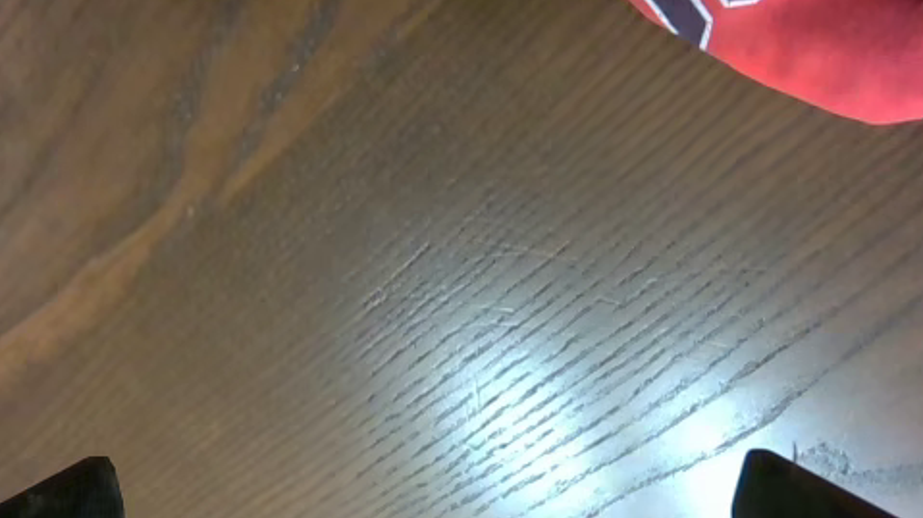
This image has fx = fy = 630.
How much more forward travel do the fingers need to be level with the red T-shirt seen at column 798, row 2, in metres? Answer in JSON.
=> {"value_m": 0.097}
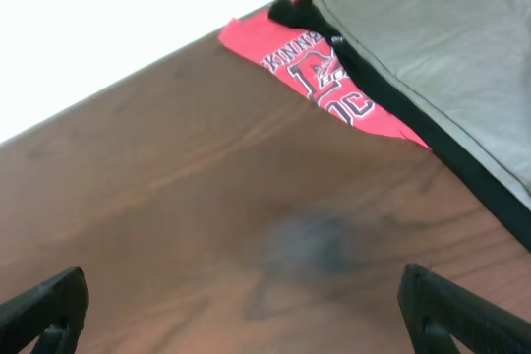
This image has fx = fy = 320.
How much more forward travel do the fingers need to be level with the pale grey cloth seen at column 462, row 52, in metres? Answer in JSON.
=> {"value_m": 0.353}
